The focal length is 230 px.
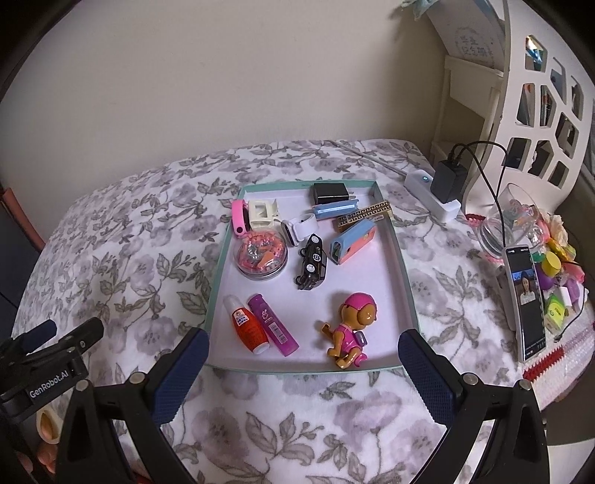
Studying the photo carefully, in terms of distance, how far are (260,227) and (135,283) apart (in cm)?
23.7

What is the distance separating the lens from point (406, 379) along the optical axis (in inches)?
8.13

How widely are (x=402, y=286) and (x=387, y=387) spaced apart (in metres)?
0.12

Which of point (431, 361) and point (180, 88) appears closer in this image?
point (431, 361)

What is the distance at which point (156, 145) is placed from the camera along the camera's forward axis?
51.5 cm

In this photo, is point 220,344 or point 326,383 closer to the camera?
point 326,383

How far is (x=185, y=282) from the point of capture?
1.002ft

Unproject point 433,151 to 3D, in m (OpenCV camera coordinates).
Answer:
(0.381, -0.320, 0.526)

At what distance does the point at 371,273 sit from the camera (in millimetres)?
288

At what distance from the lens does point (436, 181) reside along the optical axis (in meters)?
0.31

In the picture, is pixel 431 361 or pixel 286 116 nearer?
pixel 431 361

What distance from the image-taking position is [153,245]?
35.6 cm

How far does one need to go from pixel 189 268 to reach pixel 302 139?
1.452 ft

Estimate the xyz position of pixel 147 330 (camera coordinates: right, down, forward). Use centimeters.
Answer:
(-21.9, 9.6, 26.2)

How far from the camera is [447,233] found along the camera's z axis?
0.32m

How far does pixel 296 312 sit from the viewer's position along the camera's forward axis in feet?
0.87

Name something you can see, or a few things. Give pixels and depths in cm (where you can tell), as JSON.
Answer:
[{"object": "phone", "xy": [524, 303]}, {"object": "pink watch", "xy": [240, 220], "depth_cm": 29.7}, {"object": "orange glue bottle", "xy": [247, 328], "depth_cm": 23.6}, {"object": "teal-rimmed tray", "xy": [405, 290], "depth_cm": 25.0}, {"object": "black charger", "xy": [443, 186], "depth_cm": 30.6}, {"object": "black toy car", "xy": [312, 266], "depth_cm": 26.2}]

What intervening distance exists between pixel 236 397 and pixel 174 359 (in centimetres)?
17.5
